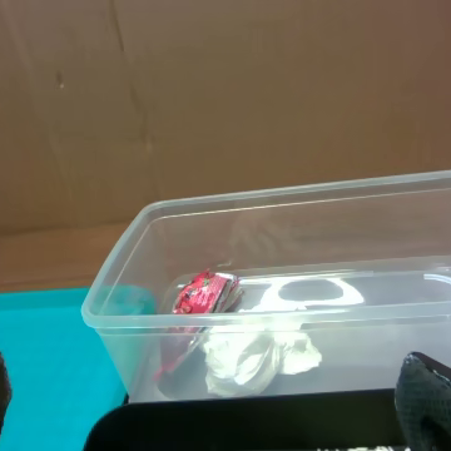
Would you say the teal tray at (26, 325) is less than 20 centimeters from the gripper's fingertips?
no

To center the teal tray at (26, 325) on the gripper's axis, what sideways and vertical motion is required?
left 19.2 centimeters and down 21.3 centimeters

